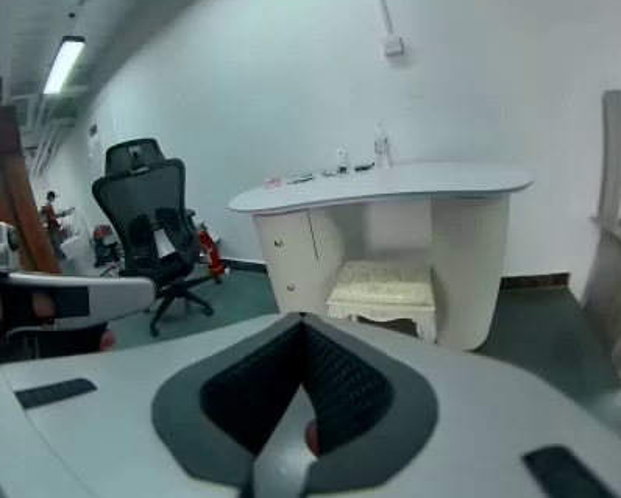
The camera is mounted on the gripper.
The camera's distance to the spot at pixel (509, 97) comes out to 28 inches.
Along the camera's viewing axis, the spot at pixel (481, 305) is 31 inches out.
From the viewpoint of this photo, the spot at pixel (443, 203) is 28 inches away.
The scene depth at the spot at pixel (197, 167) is 63 inches.
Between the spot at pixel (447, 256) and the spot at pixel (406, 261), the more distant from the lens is the spot at pixel (406, 261).
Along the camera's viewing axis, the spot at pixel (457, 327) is 34 inches out.
